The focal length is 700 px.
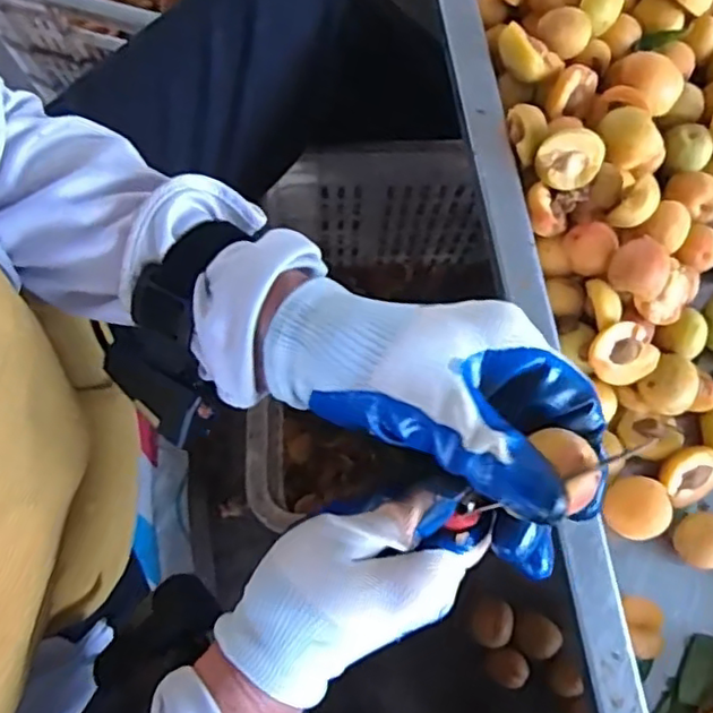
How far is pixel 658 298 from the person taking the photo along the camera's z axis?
0.45 m

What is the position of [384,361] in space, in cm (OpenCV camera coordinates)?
(1.1, 0.2, 27.9)

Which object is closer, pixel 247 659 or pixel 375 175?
pixel 247 659

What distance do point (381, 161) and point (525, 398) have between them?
1.435 ft

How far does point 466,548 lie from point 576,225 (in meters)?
0.26

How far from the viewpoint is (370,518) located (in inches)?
11.58

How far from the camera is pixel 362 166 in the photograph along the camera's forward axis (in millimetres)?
675

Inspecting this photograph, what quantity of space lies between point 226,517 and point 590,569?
525 millimetres

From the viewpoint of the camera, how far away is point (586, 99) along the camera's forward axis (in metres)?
0.49

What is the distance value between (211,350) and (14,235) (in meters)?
0.12

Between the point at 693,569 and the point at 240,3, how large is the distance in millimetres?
503

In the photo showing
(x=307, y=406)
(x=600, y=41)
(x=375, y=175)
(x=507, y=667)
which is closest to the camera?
(x=307, y=406)

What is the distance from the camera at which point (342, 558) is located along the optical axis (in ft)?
0.96

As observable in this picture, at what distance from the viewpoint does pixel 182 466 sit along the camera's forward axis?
23.18 inches

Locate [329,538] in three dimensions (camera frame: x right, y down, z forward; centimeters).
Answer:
(-1.1, 7.8, 29.8)

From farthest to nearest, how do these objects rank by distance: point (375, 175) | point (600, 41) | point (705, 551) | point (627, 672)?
point (375, 175) > point (600, 41) > point (705, 551) > point (627, 672)

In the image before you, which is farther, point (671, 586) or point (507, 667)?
point (507, 667)

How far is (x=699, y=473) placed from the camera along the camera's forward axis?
1.452 ft

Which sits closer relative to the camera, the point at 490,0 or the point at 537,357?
the point at 537,357

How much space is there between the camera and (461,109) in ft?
1.56

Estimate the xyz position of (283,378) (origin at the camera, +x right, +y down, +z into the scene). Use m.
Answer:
(-0.033, 0.010, 0.314)

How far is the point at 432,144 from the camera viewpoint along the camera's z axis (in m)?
0.67

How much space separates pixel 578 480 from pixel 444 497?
0.05 meters
